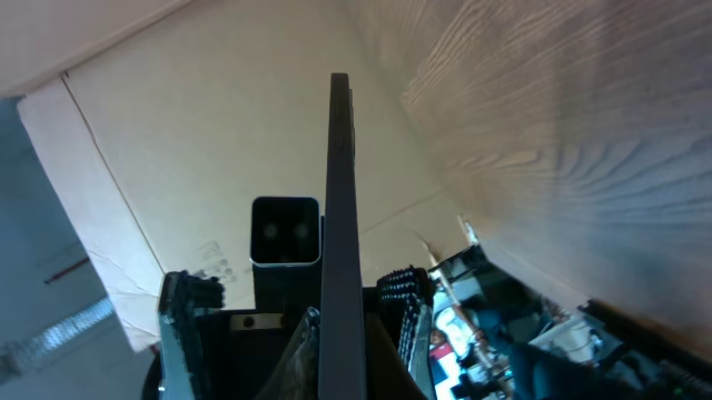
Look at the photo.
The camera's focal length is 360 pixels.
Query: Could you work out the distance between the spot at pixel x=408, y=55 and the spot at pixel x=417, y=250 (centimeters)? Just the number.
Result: 43.8
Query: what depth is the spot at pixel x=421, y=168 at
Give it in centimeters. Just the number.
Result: 82.8
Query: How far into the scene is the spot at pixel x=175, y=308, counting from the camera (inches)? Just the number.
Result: 4.3
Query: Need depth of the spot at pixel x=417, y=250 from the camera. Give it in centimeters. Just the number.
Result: 82.9
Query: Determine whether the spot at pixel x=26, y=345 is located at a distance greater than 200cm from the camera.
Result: Yep
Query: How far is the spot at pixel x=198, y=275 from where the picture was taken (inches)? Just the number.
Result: 32.5
